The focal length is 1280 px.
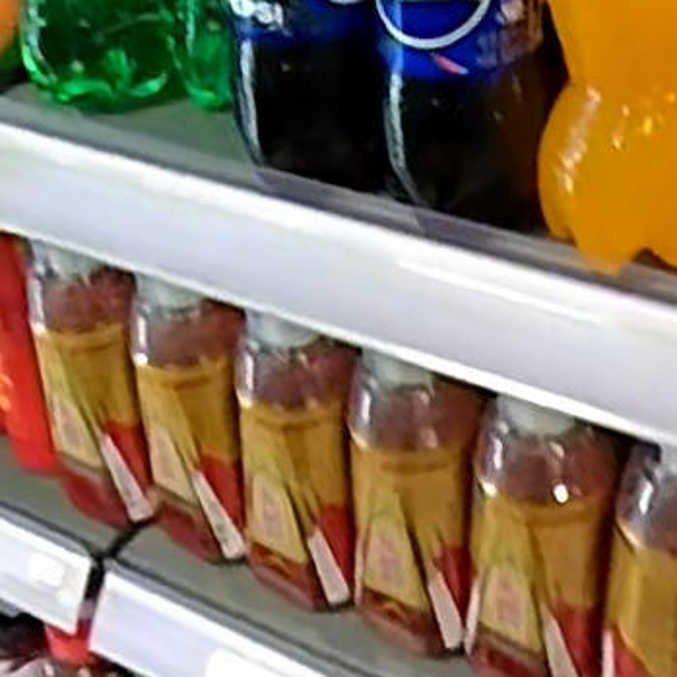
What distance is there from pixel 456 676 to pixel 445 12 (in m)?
0.38

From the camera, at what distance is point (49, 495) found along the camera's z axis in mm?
791

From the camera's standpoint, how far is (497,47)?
412 mm

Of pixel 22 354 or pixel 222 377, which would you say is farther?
pixel 22 354

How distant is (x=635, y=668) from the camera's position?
0.60 meters

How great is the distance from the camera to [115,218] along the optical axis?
20.41 inches

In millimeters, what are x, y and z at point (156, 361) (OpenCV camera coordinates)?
(-94, 11, 680)

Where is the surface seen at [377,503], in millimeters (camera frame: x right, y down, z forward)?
(19, 77, 631)

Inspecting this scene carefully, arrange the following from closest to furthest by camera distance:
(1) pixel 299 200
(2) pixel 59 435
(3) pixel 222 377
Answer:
1. (1) pixel 299 200
2. (3) pixel 222 377
3. (2) pixel 59 435

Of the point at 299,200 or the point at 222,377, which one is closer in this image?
the point at 299,200

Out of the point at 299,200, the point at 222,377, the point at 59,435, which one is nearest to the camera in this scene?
the point at 299,200

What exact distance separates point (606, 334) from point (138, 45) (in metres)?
0.27

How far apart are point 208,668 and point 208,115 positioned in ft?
1.02

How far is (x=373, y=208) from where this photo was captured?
0.47m

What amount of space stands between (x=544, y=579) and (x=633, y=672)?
56 millimetres

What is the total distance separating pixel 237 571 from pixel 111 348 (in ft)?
0.46

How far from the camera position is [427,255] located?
454mm

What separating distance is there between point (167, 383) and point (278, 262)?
0.21 meters

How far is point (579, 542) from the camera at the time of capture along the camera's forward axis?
591 mm

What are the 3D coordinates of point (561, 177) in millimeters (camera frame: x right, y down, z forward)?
(76, -54, 428)

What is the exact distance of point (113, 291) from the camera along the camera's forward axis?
27.31 inches

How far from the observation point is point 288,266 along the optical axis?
1.564 feet
